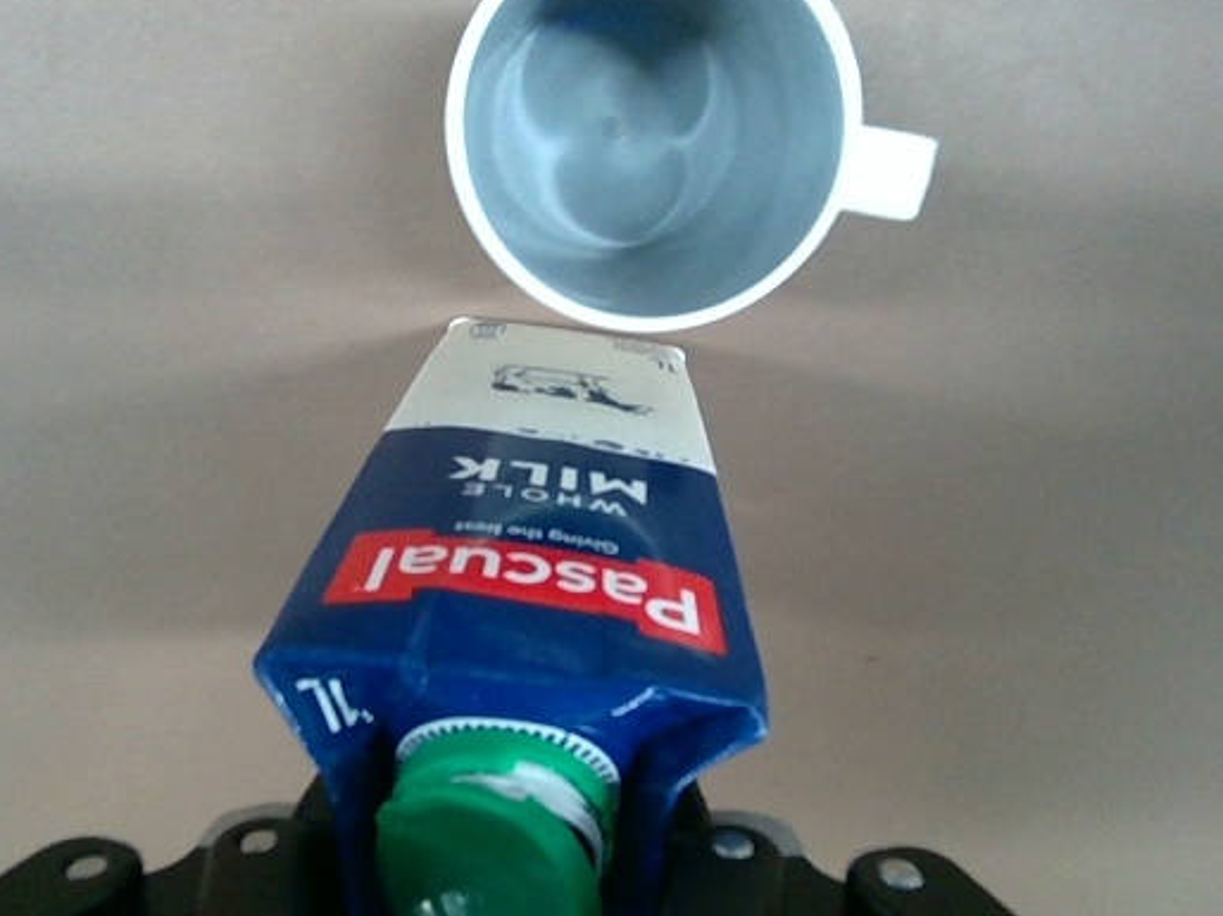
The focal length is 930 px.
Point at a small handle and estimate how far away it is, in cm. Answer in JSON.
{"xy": [888, 165], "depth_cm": 19.4}
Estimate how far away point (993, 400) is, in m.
0.307
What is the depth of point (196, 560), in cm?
31.7
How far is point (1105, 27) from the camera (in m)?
0.268
